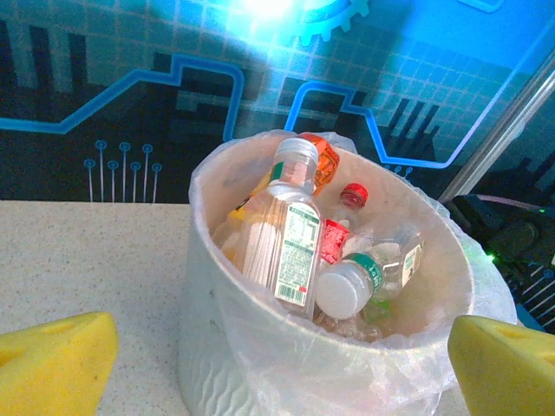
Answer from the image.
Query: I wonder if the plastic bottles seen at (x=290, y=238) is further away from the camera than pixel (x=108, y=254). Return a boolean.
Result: false
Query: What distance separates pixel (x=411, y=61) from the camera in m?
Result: ~0.633 m
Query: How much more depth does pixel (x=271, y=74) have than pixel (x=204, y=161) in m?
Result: ~0.280 m
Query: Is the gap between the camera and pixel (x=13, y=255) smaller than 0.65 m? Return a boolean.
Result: true
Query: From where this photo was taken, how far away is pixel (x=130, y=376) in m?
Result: ~0.426 m
